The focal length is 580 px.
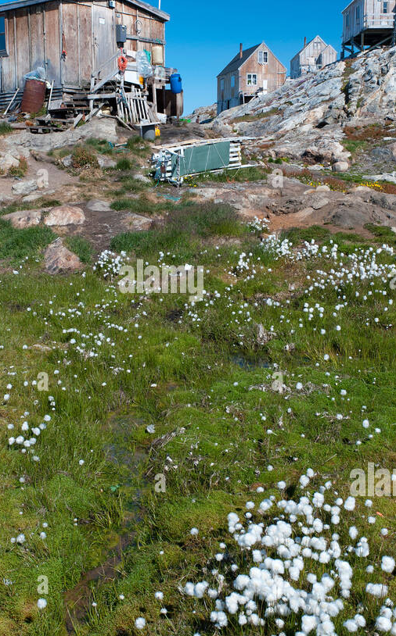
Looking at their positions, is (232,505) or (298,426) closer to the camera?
(232,505)

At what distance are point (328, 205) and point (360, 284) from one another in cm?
606

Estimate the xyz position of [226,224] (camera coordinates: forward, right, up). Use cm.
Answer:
(1601, 77, 257)

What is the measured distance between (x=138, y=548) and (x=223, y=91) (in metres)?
78.6

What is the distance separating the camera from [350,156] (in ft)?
97.5

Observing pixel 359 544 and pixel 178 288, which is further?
pixel 178 288

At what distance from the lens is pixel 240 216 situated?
17.0m

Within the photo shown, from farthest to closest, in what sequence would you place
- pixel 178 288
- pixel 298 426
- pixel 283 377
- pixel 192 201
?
pixel 192 201 → pixel 178 288 → pixel 283 377 → pixel 298 426

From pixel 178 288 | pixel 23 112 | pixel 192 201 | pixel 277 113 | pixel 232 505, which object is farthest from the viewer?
pixel 277 113

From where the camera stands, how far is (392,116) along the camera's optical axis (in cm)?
3861

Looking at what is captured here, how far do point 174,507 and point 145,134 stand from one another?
27.6 m

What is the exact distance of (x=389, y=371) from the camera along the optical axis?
8.84 meters

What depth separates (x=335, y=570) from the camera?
15.7 ft

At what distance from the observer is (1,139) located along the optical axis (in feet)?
87.3

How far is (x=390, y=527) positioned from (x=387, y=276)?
7.65 metres

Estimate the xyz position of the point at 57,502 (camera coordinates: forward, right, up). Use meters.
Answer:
(6.09, -1.50, -1.97)

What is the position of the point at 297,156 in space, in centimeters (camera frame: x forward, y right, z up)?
(2836, 478, 781)

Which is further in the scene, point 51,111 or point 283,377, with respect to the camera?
point 51,111

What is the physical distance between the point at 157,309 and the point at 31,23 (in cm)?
2736

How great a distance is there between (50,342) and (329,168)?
66.2 feet

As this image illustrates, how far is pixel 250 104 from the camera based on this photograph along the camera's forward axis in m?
58.9

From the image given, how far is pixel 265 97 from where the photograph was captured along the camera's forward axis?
57.9 meters

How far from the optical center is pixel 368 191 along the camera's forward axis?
1924 cm
